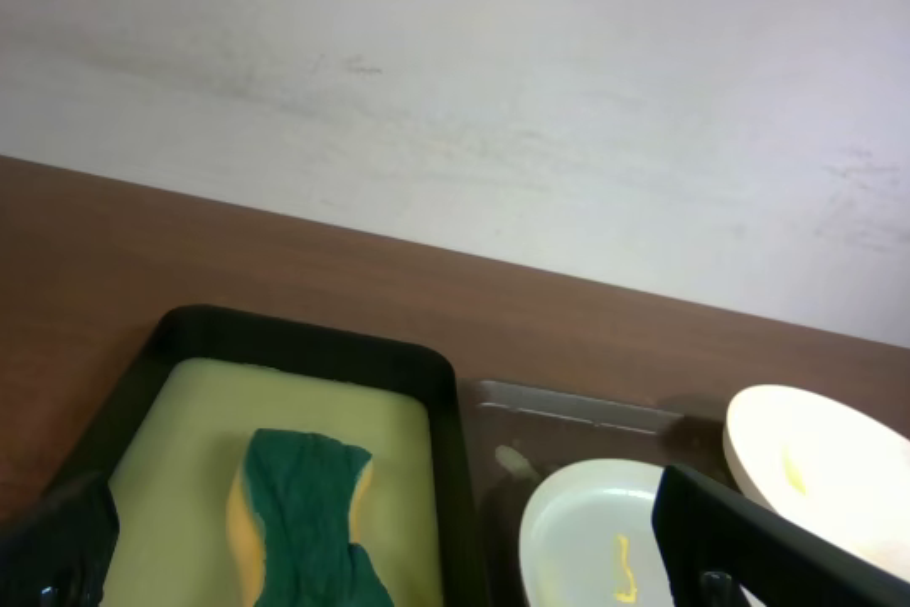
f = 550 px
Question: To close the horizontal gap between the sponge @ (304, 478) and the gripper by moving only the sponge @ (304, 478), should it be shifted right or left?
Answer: Right.

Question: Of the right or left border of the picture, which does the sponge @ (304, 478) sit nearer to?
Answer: Left.

